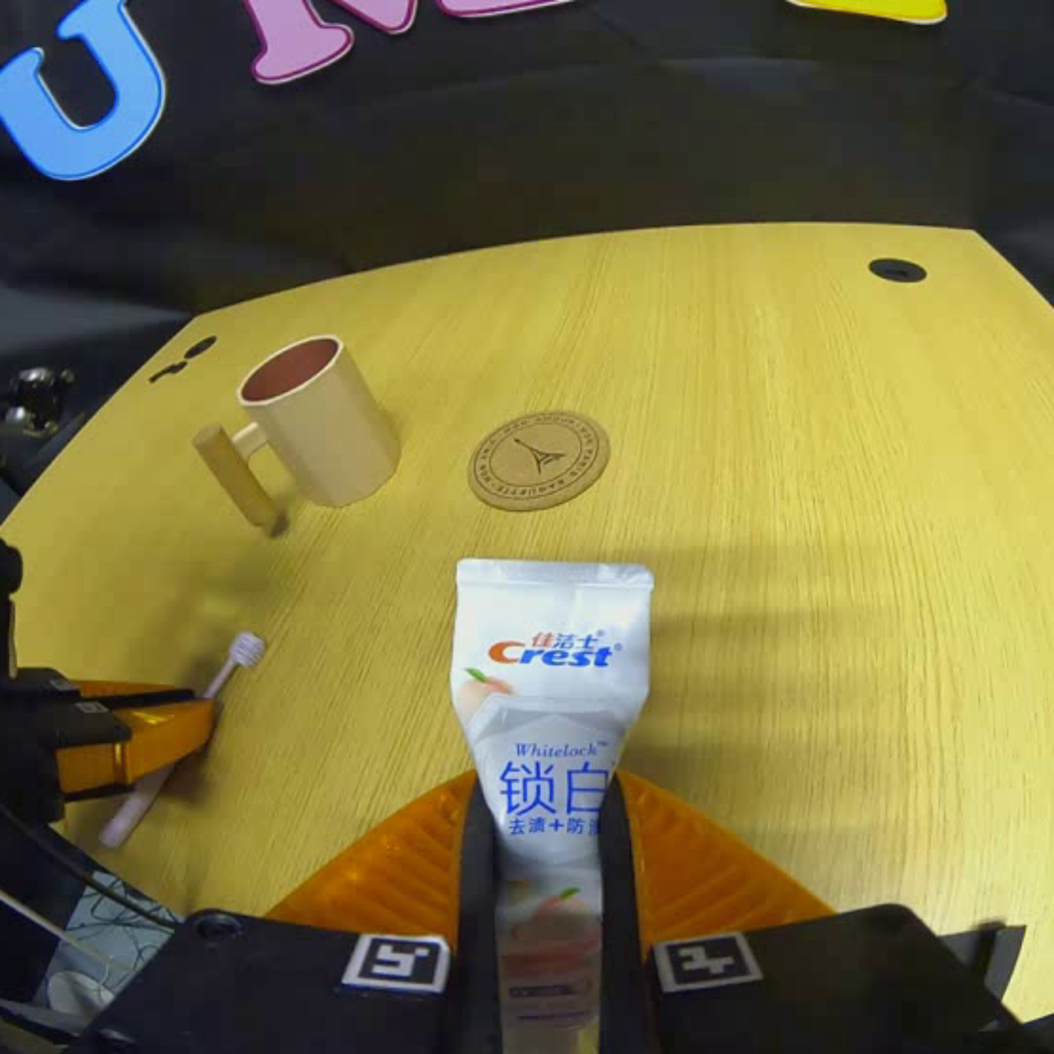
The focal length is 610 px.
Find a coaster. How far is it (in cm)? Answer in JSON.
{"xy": [539, 459], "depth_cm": 38.2}
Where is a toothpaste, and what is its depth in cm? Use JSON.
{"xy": [548, 709], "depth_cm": 12.8}
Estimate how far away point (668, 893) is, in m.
0.09
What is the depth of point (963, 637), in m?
0.22
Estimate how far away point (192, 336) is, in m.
0.78
